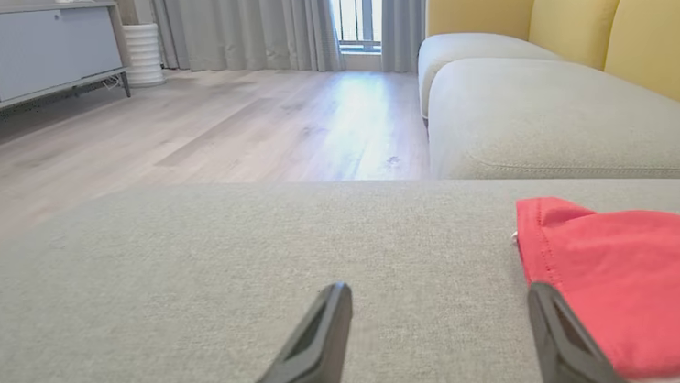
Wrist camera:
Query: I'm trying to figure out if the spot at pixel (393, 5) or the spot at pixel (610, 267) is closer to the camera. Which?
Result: The spot at pixel (610, 267) is the nearer one.
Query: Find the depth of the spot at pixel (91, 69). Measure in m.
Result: That's 2.693 m.
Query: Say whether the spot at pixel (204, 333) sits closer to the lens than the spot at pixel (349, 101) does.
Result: yes
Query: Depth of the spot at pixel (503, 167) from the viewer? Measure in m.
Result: The camera is 0.624 m from the spot at pixel (503, 167).
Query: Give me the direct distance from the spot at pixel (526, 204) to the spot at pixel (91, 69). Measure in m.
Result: About 2.848 m.
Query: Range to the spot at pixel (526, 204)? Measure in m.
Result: 0.277 m.
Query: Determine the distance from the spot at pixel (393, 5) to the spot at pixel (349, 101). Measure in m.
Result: I get 1.292 m.
